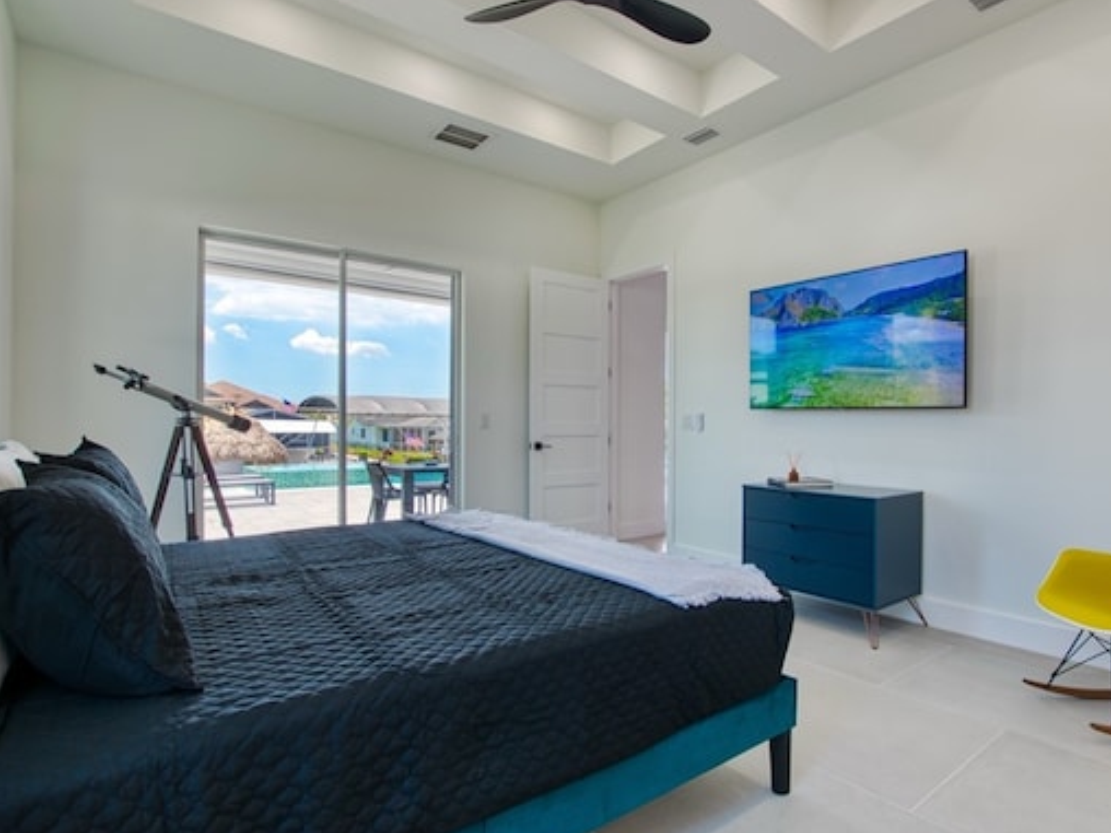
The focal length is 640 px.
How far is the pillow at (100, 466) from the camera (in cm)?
204.0
